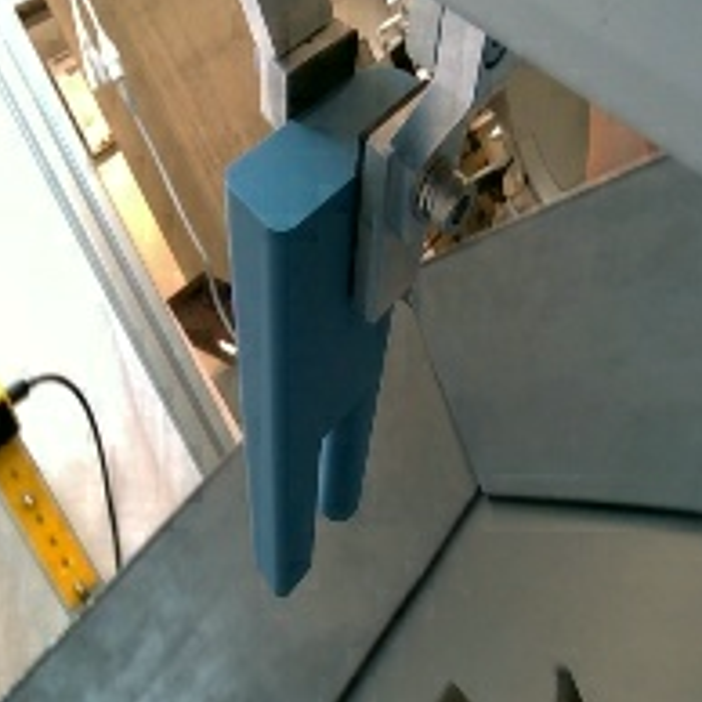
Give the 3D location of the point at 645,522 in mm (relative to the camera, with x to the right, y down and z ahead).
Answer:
(213, 94, 424)

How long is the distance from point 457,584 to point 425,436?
0.14 m

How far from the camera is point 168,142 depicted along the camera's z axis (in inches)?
112.67

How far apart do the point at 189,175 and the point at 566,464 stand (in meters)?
2.74

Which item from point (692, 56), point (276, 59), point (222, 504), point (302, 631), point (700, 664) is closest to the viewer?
point (692, 56)

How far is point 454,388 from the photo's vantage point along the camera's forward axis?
61.8 cm

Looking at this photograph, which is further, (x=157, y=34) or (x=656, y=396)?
(x=157, y=34)

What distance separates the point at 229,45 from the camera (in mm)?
3011

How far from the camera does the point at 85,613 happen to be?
0.48 meters

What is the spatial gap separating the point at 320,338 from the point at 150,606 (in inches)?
16.66

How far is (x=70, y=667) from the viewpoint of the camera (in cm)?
45.3

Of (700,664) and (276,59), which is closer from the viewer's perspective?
(276,59)

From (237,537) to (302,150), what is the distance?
0.45m

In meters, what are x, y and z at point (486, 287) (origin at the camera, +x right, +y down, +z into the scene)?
(0.139, -0.049, 0.598)

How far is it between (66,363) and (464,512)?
1.377ft

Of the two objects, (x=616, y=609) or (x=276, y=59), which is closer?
(x=276, y=59)

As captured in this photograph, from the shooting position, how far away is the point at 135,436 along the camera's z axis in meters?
0.60

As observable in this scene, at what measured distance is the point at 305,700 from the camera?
0.45m

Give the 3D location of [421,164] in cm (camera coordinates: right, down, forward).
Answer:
(1.3, -2.7, 11.0)

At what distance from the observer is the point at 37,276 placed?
55.7cm

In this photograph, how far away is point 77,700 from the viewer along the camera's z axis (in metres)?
0.44

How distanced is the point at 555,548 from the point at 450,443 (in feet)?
0.52

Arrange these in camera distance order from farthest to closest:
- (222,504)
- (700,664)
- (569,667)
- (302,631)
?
(222,504) → (302,631) → (569,667) → (700,664)
